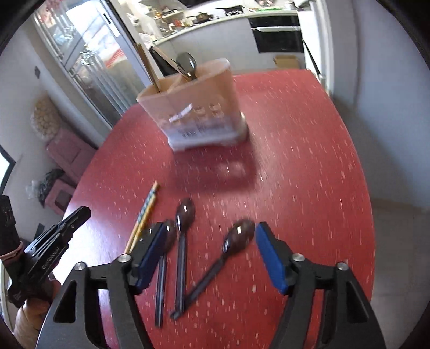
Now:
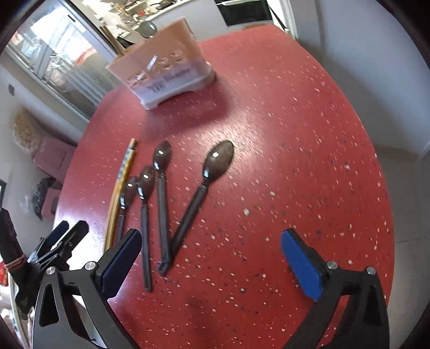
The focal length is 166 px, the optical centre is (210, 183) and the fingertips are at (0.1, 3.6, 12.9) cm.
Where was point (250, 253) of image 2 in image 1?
[251, 320]
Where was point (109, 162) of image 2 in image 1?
[127, 195]
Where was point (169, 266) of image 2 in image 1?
[180, 315]
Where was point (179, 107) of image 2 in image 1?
[207, 161]
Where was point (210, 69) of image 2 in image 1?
[244, 125]
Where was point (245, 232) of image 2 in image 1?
[249, 305]
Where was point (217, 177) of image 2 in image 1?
[235, 253]
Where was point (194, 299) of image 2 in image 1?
[197, 342]
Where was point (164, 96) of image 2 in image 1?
[193, 143]
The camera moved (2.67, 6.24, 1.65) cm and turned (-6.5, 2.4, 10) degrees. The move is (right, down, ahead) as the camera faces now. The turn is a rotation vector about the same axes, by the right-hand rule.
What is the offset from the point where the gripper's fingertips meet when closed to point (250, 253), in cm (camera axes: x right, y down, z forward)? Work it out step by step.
In image 1: (251, 320)
Lens distortion: too large to triangulate
Depth ≈ 13.2 cm
Right of the camera ≈ 3.5 cm
Down from the camera ≈ 6.1 cm
From the fingertips = (right, down, depth) - fingertips = (3.5, 6.1, 13.2) - (0.1, 3.6, 12.9) = (3.4, 2.5, 0.3) cm
Between the fingers? no
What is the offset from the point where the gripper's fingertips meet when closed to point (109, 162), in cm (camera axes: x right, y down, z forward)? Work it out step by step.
In image 1: (127, 195)
Lens distortion: too large to triangulate
Depth ≈ 28.6 cm
Right of the camera ≈ -20.4 cm
Down from the camera ≈ -4.1 cm
From the fingertips = (right, down, depth) - fingertips = (-20.4, -4.1, 28.6) - (0.1, 3.6, 12.9) = (-20.5, -7.7, 15.7) cm
Between the fingers? no
